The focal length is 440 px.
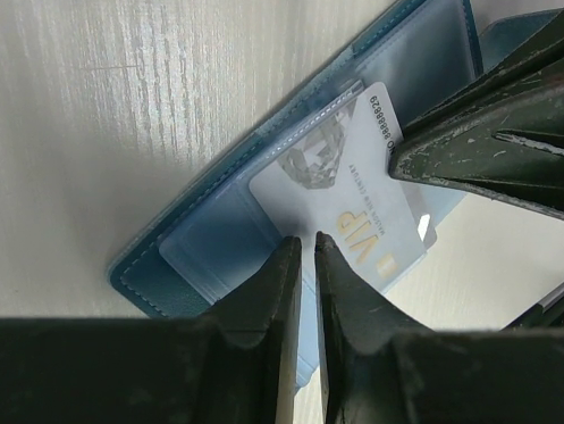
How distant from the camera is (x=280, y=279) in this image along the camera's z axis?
104 mm

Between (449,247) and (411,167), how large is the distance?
0.099m

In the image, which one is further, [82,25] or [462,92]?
[462,92]

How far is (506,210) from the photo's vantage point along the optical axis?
0.260 m

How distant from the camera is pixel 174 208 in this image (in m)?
0.125

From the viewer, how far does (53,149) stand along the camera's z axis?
3.97 inches

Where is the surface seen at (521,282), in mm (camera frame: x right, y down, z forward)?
(180, 53, 325)

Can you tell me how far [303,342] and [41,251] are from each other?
0.104m

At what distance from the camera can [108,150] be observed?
10.8cm

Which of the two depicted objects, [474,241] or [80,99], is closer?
[80,99]

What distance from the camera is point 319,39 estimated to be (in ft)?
0.432

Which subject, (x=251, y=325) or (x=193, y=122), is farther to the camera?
(x=193, y=122)

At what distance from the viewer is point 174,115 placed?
114mm

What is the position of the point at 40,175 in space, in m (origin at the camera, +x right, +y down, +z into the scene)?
(-0.054, -0.008, 0.101)

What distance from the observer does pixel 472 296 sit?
277 millimetres

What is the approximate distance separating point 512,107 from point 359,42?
52 millimetres

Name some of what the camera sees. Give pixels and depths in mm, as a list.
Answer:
- white card [343, 198]: 152 mm

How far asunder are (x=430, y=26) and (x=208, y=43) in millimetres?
86
